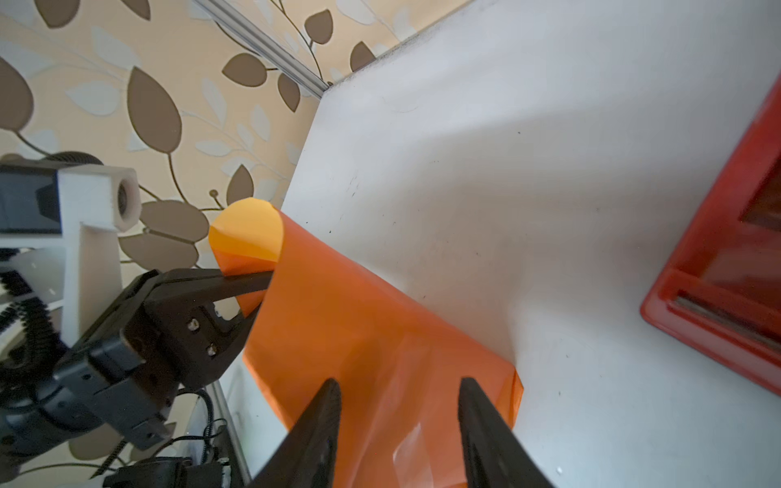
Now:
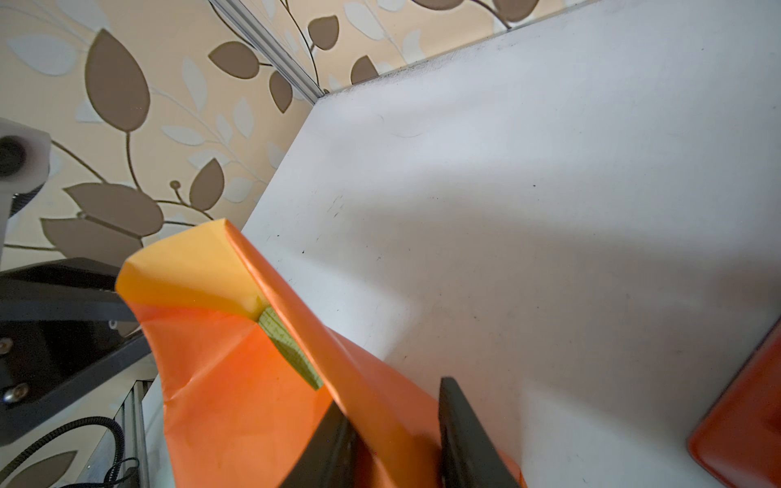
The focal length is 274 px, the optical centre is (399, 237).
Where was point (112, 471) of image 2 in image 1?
[207, 429]
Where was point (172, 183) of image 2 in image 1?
[211, 192]
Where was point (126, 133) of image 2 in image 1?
[167, 154]
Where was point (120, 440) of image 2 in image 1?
[210, 406]
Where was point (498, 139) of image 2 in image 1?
[486, 97]
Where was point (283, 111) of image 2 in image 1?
[294, 110]
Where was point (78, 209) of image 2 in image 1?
[143, 225]
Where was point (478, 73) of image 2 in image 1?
[464, 38]
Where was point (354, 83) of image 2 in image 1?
[354, 70]
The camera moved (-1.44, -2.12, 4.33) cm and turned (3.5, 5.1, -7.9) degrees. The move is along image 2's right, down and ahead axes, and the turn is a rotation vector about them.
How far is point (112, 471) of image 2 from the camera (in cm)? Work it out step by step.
Match in image 1: (207, 429)
Lens distortion: small, but non-square pixels can throw off triangulation
Depth ≈ 41.8 cm
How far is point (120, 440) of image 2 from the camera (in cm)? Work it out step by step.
Match in image 1: (210, 406)
Lens distortion: small, but non-square pixels can throw off triangulation
Depth ≈ 44.4 cm
